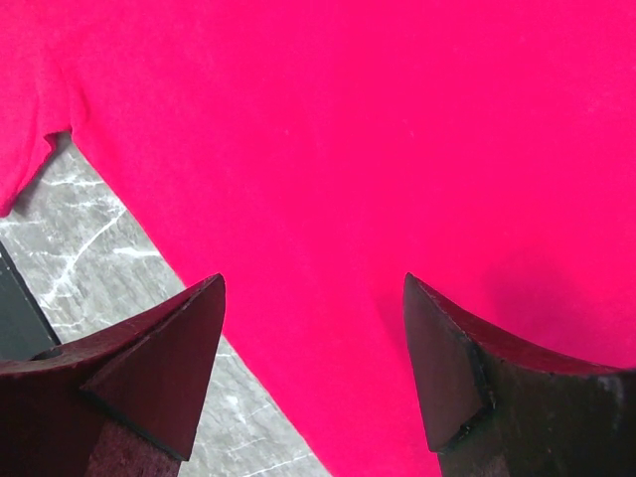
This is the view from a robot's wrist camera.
Distance of the surface at 430,318 from the lens? 10.8 cm
Need depth of the surface at 434,324 from the camera. 10.4 cm
Distance of the surface at 206,116 from the lens? 22.5 cm
Checking: how far is the surface at 5,201 from my camera right now? 29.2 cm
Depth ordering question: the surface at 160,110 in front of the surface at 539,157 relative to the camera? (yes/no) No
Say the depth of the surface at 381,133. 19.6 cm
